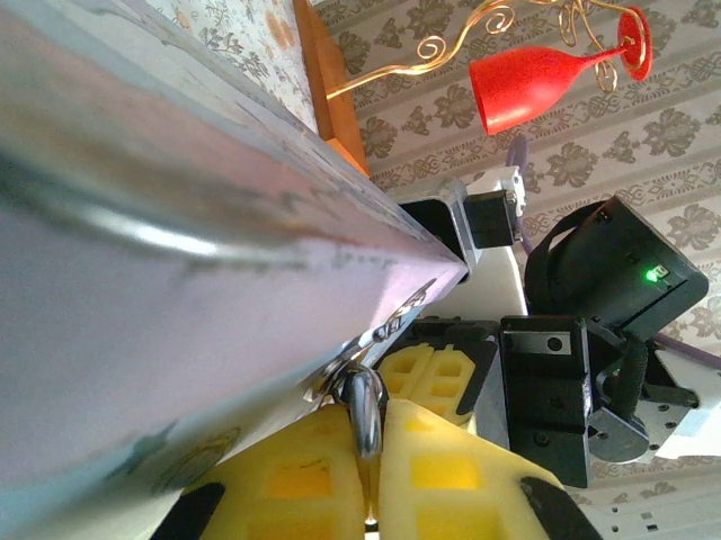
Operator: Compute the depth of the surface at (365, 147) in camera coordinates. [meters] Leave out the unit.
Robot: 0.723
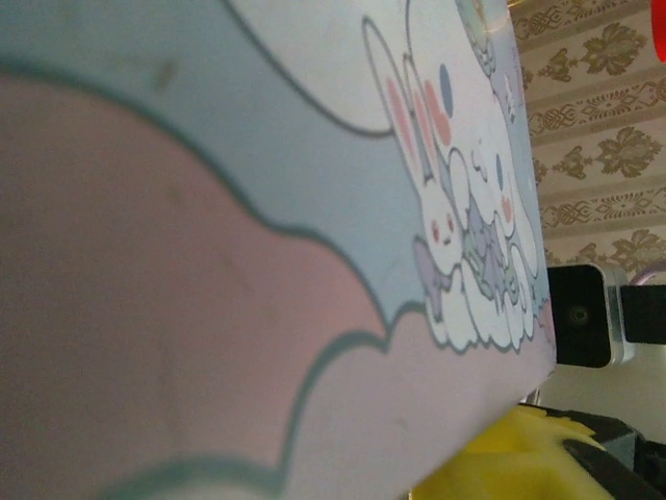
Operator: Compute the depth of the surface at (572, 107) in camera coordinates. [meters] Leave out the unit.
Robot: 0.576
